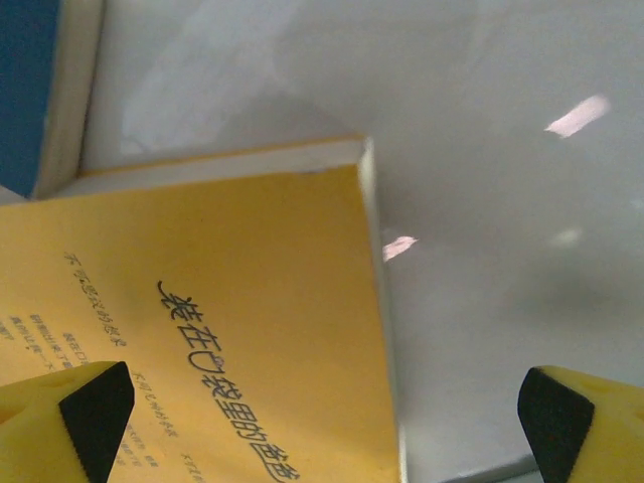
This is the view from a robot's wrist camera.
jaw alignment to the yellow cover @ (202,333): 3.3 cm left, 0.3 cm up
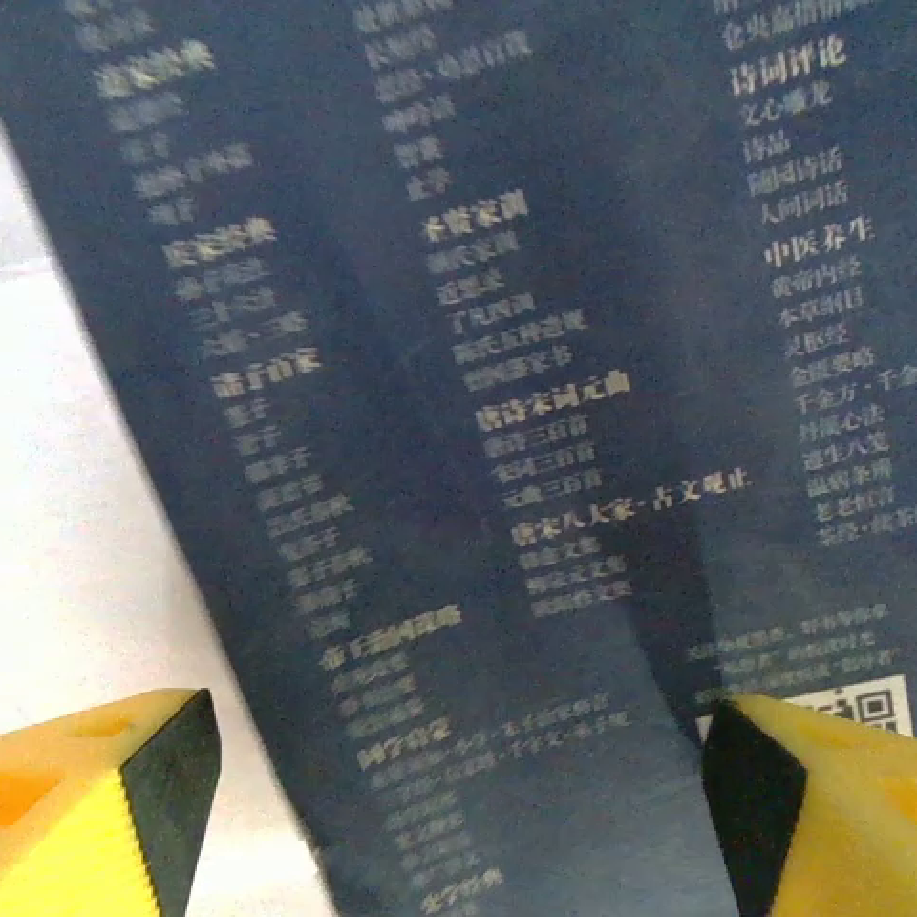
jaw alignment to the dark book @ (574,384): 1.1 cm right, 4.4 cm up
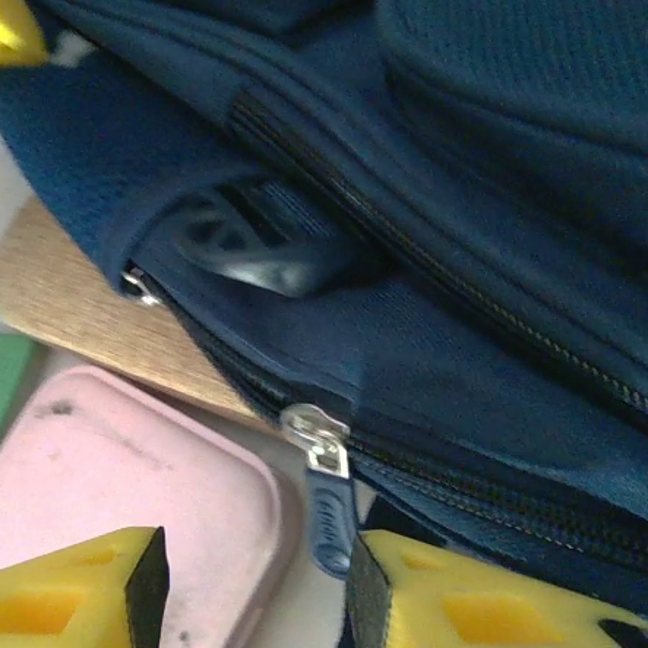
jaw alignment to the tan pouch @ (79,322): 5.5 cm left, 0.1 cm up
